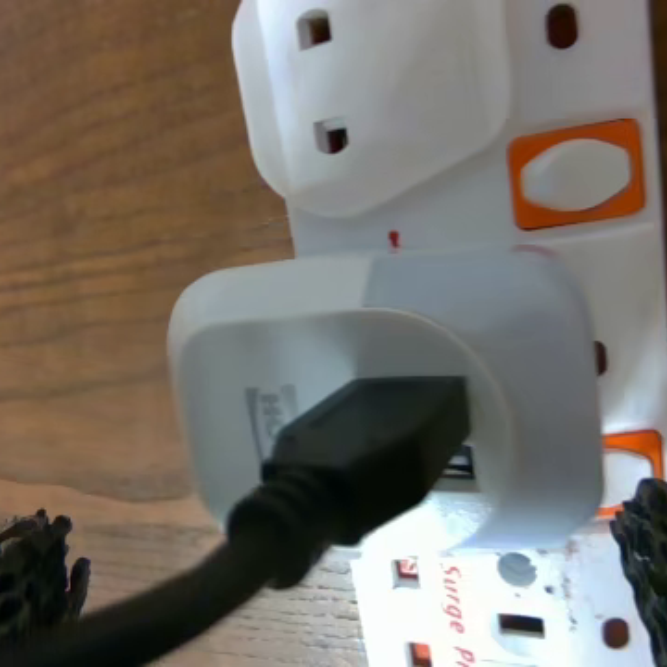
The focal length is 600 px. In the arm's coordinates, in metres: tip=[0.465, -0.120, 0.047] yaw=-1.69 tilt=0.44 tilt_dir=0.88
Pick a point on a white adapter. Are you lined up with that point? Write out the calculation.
White adapter: pixel (288, 327)
Spot straight below the gripper: (409, 430)
Error right in the picture ~ -0.004 m
Error up in the picture ~ 0.036 m
Picture right, in the arm's axes = (cos(yaw), sin(yaw)) = (cos(-1.69), sin(-1.69)) = (-0.119, -0.993)
Picture up, in the arm's axes = (-sin(yaw), cos(yaw)) = (0.993, -0.119)
Move = error right * picture right + error up * picture up = -0.004 * (-0.119, -0.993) + 0.036 * (0.993, -0.119) = (0.036, 0.000) m
New position = tip + move = (0.465, -0.120) + (0.036, 0.000) = (0.501, -0.120) m
Length of the move = sqrt(0.036**2 + 0.000**2) = 0.036 m
Lined up (within 0.02 m)? 0.036 >= 0.02, so no
